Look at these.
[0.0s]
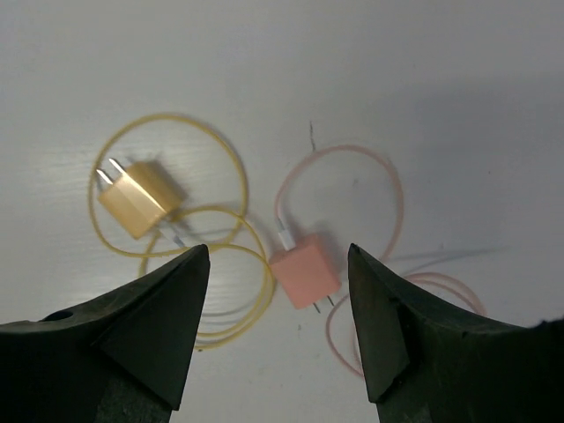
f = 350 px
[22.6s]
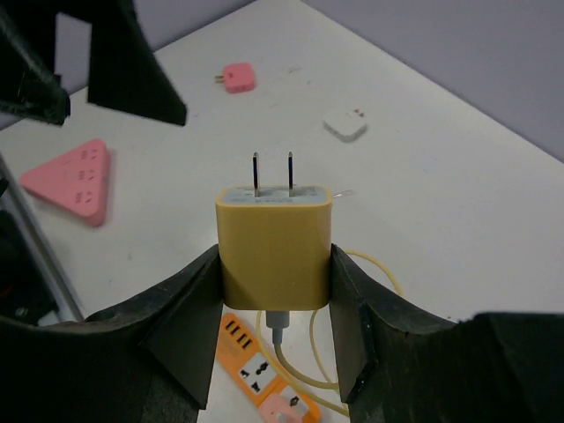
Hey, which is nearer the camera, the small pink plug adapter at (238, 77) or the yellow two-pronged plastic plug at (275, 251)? the yellow two-pronged plastic plug
